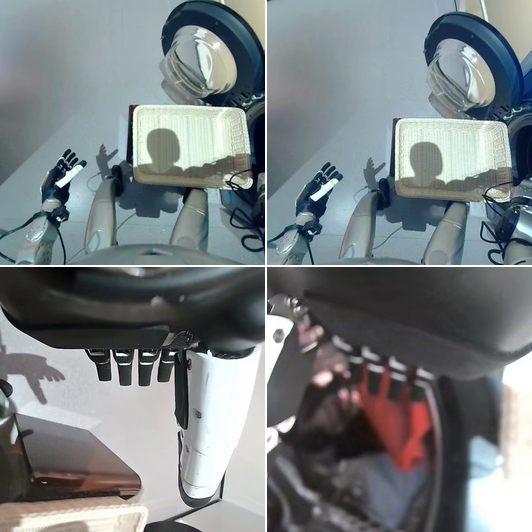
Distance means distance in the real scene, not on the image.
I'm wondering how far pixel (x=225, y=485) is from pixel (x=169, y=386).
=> About 1016 millimeters.
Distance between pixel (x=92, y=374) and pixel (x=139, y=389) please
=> About 272 millimeters.
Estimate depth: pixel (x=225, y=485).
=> About 1469 millimeters.
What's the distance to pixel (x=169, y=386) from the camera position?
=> About 1094 millimeters.
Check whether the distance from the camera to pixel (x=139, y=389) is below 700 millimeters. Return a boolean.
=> False
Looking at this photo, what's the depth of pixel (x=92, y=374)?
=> About 778 millimeters.
